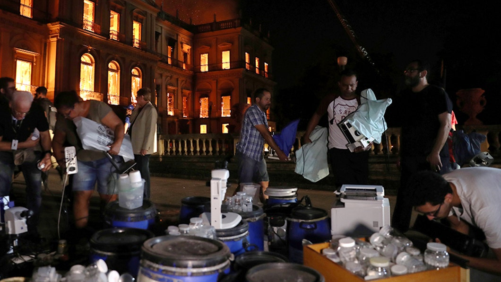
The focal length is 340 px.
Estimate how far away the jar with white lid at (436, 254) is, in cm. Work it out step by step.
Edge pixels: (436, 242), (436, 267)
Real size ≈ 15.1 cm
Size in the image = 267 - 242 = 25 px
Depth = focal length × real size / size in the image = 340 × 15.1 / 25 = 205.4 cm
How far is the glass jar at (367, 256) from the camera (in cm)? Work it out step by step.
Edge pixels: (359, 262), (375, 250)
Real size ≈ 12.7 cm
Size in the image = √((375 - 359)² + (262 - 250)²) = 20 px
Depth = focal length × real size / size in the image = 340 × 12.7 / 20 = 215.9 cm
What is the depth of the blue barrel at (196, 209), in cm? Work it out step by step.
Edge pixels: (180, 209), (210, 209)
Real size ≈ 30.5 cm
Size in the image = 210 - 180 = 30 px
Depth = focal length × real size / size in the image = 340 × 30.5 / 30 = 345.7 cm
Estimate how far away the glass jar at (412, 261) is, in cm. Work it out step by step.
Edge pixels: (396, 258), (426, 268)
Real size ≈ 19.2 cm
Size in the image = √((426 - 396)² + (268 - 258)²) = 32 px
Depth = focal length × real size / size in the image = 340 × 19.2 / 32 = 204.0 cm
